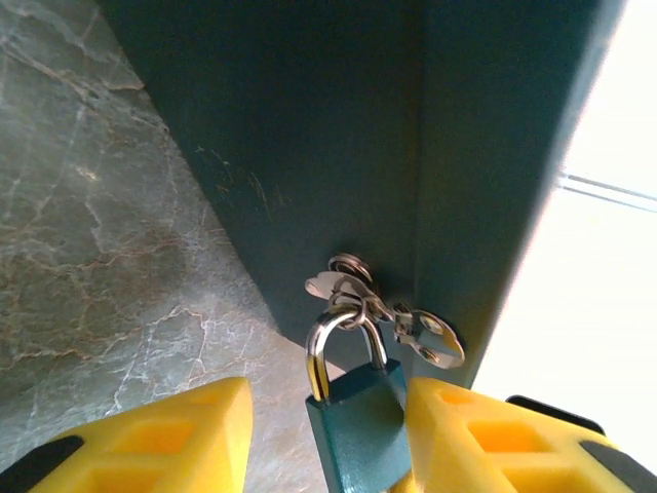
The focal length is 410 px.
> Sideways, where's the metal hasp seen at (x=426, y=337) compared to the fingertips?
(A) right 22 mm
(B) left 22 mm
A
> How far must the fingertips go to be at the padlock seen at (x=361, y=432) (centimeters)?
1.1 cm
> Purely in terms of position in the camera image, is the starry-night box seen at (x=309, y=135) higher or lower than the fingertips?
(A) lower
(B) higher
B
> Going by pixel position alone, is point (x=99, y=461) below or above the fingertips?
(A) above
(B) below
B
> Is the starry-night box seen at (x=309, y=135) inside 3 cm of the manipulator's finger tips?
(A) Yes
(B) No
B
